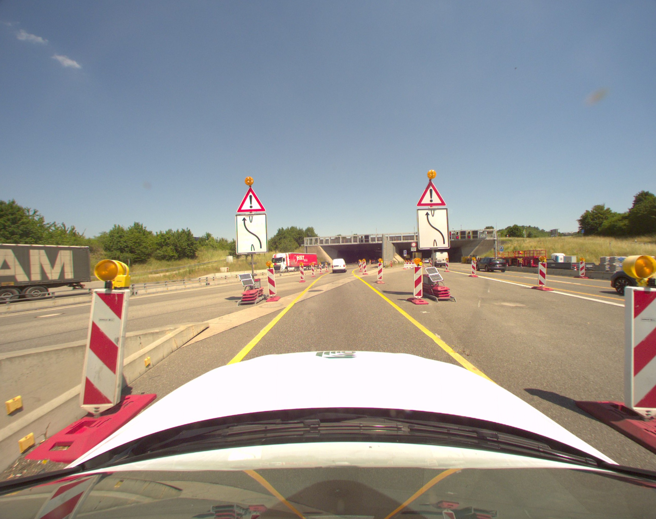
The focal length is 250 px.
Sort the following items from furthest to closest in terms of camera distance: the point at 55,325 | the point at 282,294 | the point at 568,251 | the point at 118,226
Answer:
the point at 118,226 > the point at 568,251 > the point at 282,294 > the point at 55,325

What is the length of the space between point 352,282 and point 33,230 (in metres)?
45.5

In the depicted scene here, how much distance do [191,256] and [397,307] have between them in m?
69.6

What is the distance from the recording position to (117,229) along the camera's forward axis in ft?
153

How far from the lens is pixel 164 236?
55198 millimetres

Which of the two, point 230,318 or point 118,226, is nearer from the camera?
point 230,318

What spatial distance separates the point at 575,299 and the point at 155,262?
207ft

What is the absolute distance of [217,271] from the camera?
4663 cm

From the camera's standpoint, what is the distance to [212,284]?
74.0ft

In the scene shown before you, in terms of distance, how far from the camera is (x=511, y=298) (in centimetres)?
896

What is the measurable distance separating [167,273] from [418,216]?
4402 cm

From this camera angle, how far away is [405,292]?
10682mm

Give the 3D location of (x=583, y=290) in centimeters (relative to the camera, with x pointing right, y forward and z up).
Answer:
(1115, 1091, -140)

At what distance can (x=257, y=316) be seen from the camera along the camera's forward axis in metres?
6.62

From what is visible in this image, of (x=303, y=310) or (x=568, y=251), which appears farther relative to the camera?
(x=568, y=251)

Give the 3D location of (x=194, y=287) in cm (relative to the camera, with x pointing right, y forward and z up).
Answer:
(-1179, 2096, -248)

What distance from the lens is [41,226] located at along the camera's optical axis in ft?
114

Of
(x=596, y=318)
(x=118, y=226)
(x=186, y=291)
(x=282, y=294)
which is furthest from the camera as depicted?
(x=118, y=226)

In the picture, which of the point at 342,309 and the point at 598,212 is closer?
the point at 342,309

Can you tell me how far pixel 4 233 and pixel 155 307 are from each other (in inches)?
1559

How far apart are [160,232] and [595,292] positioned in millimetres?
67119

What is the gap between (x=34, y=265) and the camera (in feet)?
58.2

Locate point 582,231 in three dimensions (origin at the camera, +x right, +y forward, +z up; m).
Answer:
(70.64, 69.26, 7.33)
